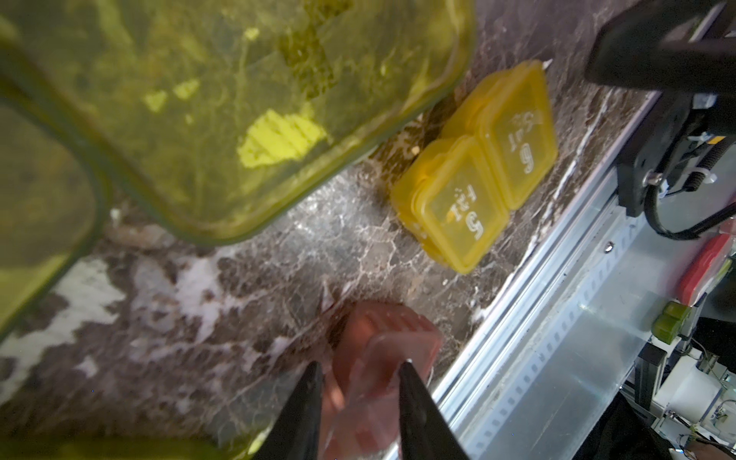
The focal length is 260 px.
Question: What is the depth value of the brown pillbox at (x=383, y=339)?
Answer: 9 centimetres

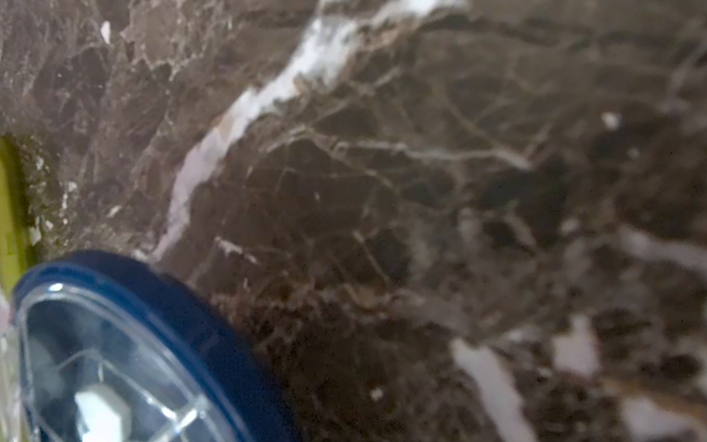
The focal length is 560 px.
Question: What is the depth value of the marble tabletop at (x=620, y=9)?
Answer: 7 centimetres

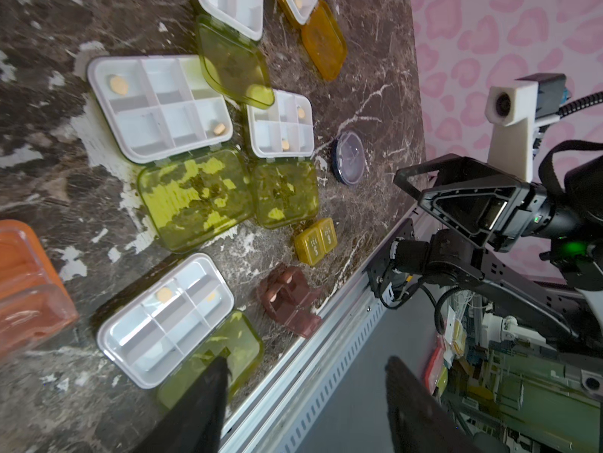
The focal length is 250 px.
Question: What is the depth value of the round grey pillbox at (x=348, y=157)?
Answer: 37 centimetres

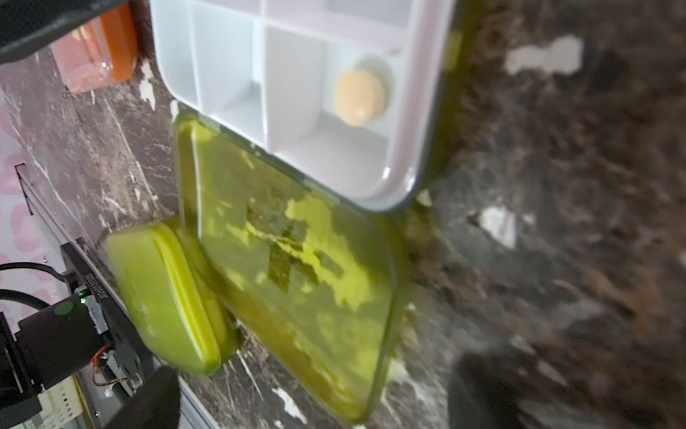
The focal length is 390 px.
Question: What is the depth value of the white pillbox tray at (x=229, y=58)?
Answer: 9 centimetres

